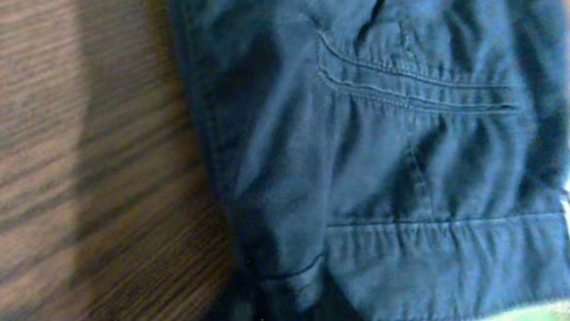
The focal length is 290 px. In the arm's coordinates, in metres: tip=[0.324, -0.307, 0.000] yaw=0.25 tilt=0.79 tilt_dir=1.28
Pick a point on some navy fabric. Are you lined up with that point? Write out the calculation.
Navy fabric: pixel (378, 106)
Going straight down, the gripper lands at: (283, 263)
Error right in the picture: about 0.056 m
Error up in the picture: about 0.069 m
Picture right, in the arm's axes = (cos(yaw), sin(yaw)) = (cos(0.25), sin(0.25)) = (0.969, 0.247)
Picture up, in the arm's axes = (-sin(yaw), cos(yaw)) = (-0.247, 0.969)
Move = error right * picture right + error up * picture up = 0.056 * (0.969, 0.247) + 0.069 * (-0.247, 0.969) = (0.037, 0.081) m
Goal = tip + move = (0.324, -0.307) + (0.037, 0.081) = (0.361, -0.226) m
Distance to move = sqrt(0.037^2 + 0.081^2) = 0.089 m
Lined up (within 0.02 m)? 0.089 >= 0.02, so no
